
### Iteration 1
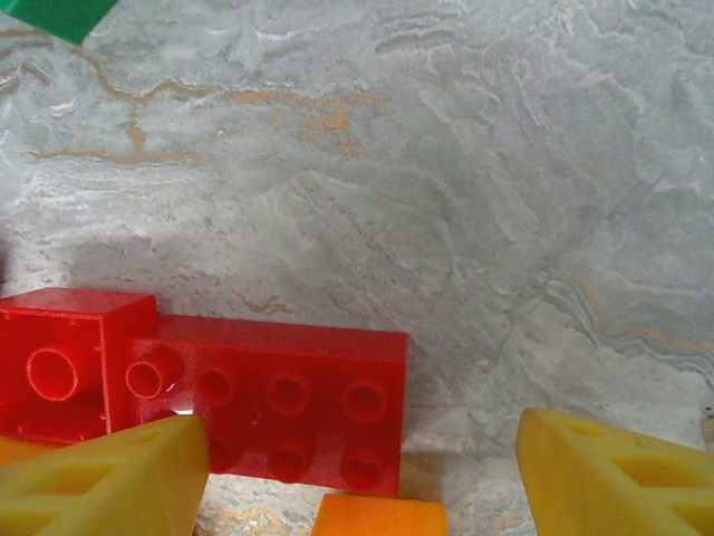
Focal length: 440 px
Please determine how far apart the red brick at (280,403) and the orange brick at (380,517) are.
about 4.0 cm
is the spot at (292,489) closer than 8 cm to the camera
no

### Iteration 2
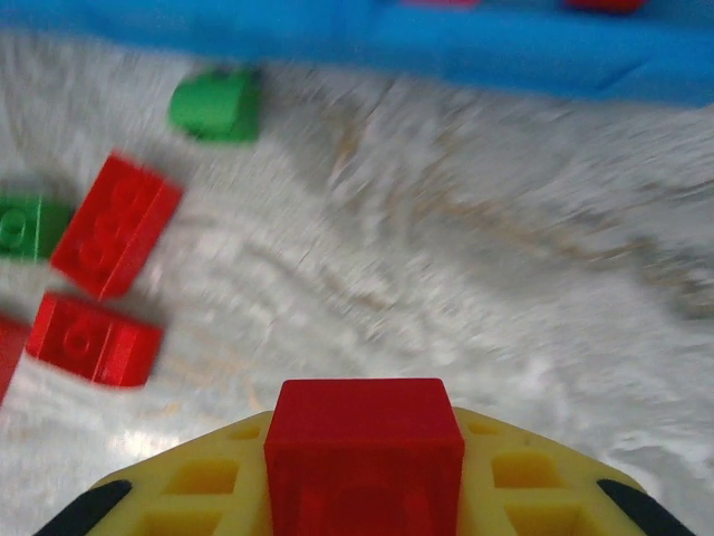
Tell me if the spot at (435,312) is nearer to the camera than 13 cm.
no
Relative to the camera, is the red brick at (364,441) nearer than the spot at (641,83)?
yes
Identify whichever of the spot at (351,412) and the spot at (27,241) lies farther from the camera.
the spot at (27,241)

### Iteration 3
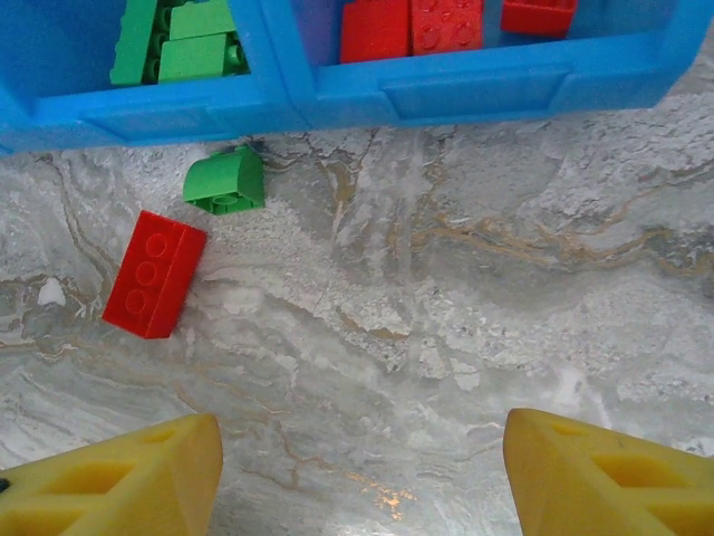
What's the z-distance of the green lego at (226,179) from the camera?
about 21.9 cm
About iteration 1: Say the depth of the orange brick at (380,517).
about 10.5 cm
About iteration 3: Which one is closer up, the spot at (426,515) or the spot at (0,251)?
the spot at (426,515)
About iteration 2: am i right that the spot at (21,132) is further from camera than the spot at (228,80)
yes
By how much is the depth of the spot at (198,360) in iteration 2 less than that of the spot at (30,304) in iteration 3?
5.2 cm
